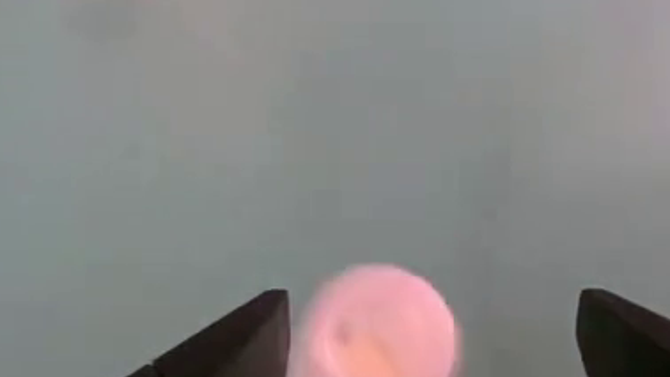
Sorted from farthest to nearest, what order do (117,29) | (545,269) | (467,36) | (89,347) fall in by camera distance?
(467,36)
(117,29)
(545,269)
(89,347)

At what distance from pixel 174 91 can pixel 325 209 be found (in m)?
0.064

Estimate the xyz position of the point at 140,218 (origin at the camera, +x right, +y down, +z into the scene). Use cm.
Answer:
(-5.6, 0.9, 17.6)

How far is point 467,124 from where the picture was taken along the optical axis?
20.9 centimetres

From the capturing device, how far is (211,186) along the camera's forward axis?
184 millimetres

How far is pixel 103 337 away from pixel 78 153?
0.190ft

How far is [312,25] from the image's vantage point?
0.722ft

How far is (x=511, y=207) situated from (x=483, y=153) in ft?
0.075

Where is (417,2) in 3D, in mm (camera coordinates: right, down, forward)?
(33, -74, 233)

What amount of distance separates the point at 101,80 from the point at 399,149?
0.099 metres

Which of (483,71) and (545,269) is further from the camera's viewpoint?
(483,71)

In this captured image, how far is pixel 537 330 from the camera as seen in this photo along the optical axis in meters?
0.176

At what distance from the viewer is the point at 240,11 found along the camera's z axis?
0.218m

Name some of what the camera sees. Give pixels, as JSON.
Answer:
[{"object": "bottle", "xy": [369, 349]}]

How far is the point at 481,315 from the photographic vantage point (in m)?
0.176

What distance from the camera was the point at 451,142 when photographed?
20.5 cm

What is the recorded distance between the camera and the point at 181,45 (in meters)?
0.207

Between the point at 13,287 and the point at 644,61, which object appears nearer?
the point at 13,287
